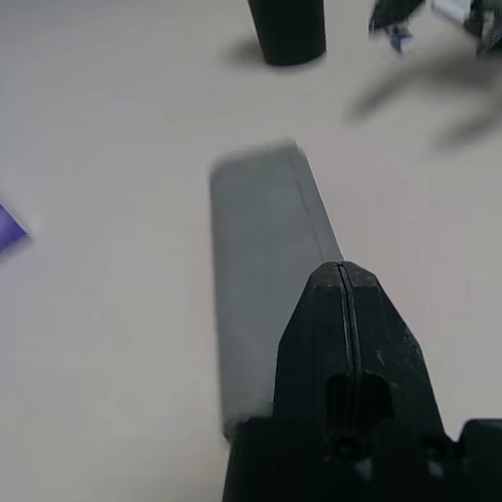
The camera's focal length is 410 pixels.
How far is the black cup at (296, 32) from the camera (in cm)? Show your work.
Actual span ≈ 6.0 cm
Endpoints: (257, 32), (324, 32)
Apparent span = 324 - 257 = 67 px
Distance from the camera = focal length × actual span / apparent span = 410 × 6.0 / 67 = 36.7 cm
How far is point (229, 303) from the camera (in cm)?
16.4
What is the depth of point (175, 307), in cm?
19.8
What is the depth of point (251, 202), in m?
0.207
